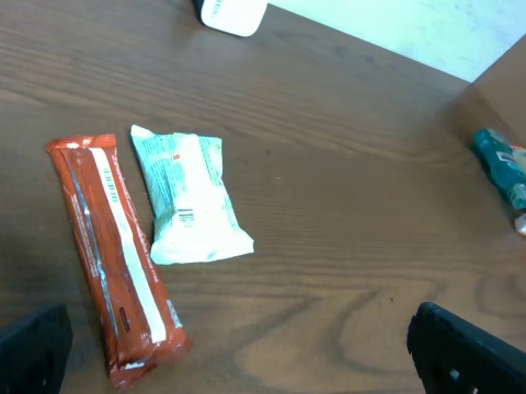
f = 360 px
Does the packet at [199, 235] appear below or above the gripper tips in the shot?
above
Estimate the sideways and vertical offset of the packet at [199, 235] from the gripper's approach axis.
left 26 mm, then down 62 mm
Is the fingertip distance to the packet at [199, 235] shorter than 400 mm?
yes
